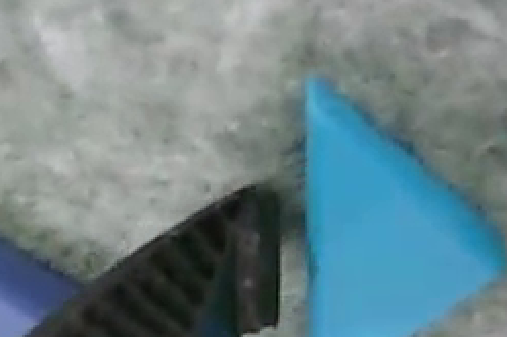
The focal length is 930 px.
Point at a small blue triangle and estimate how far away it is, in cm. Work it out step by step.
Pixel: (399, 248)
Endpoints: (308, 237), (500, 236)
Span in pixels = sqrt((500 - 308)**2 + (237 - 236)**2) = 192 px
Physical span ~ 2.4 cm
Distance from the camera = focal length * physical span / span in pixels = 930 * 2.4 / 192 = 11.6 cm
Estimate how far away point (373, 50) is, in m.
0.11
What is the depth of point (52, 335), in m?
0.09
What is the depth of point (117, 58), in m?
0.11
